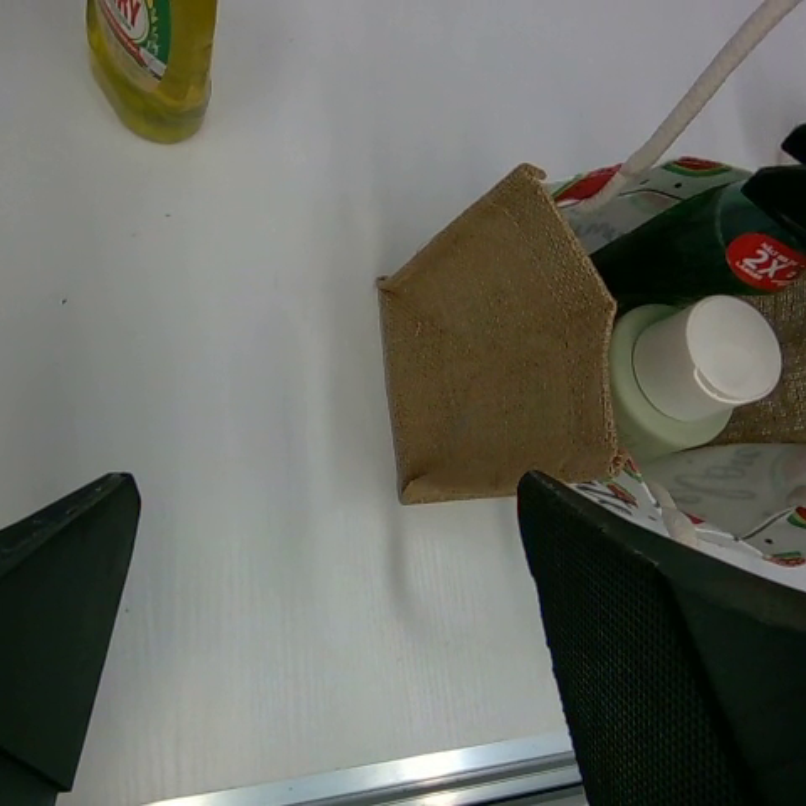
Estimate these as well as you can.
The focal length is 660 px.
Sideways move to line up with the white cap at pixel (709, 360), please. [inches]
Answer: Around 6.3in right.
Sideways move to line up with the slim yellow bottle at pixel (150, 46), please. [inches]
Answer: Around 3.3in left.
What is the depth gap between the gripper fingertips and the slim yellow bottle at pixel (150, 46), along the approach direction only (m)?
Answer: That'd be 0.255m.
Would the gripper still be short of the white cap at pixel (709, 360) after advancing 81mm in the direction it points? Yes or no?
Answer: yes
